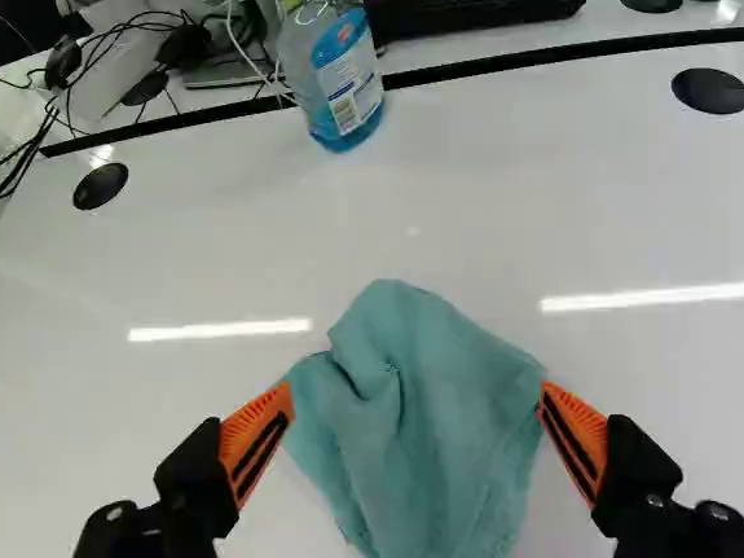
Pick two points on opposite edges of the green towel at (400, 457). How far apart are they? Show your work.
Physical span ≈ 19.6 cm
Endpoints: (364, 555), (455, 310)
Apparent span = √((455 - 364)² + (555 - 310)²) = 261 px
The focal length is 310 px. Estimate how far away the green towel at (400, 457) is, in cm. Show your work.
Depth = focal length × physical span / apparent span = 310 × 19.6 / 261 = 23.3 cm
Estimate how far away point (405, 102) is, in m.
0.421
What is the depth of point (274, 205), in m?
0.376
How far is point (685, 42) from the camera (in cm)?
40.6
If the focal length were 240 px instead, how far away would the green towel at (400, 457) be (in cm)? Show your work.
Depth = focal length × physical span / apparent span = 240 × 19.6 / 261 = 18.0 cm
